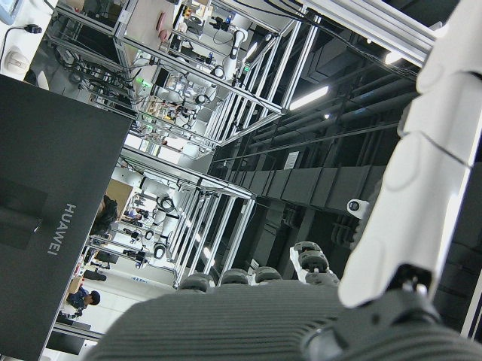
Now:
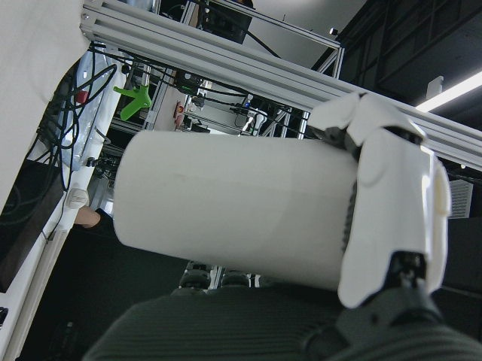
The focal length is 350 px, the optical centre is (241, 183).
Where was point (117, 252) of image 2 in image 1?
[33, 97]
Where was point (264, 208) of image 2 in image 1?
out of view
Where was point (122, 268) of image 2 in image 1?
[37, 112]
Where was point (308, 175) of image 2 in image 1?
out of view
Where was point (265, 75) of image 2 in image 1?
out of view
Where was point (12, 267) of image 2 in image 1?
out of view
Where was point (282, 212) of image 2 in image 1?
out of view
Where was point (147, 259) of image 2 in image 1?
[62, 107]
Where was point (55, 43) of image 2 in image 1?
out of view
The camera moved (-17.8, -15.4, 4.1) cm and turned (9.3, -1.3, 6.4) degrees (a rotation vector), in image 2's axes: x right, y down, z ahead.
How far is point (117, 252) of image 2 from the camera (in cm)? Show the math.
Same point in image 1: (33, 97)
Lens distortion: small
Without the rotation = (33, 97) rotated by (-9.3, 1.3, -6.4) degrees = (43, 178)
Shift in x = 43 - 117 = -74 px
Pixels from centre = 43 - 241 = -198 px
Depth = (focal length × move right - pixels from centre × move ahead) / shift = (350 × (-17.8) - (-198) × 4.1) / (-74) = (-6230 - (-811.8)) / (-74) = -5418.2 / (-74) = 73.2 cm
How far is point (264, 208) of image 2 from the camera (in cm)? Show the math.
Same point in image 1: out of view, so can't triangulate
Depth ≈ 10.7 cm
